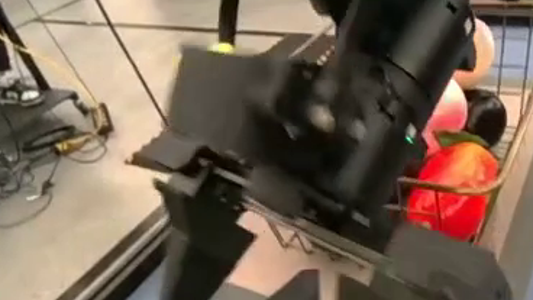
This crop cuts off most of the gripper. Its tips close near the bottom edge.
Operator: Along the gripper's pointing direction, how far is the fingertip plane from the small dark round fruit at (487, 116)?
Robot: About 0.352 metres
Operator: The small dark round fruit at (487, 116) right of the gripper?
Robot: Yes
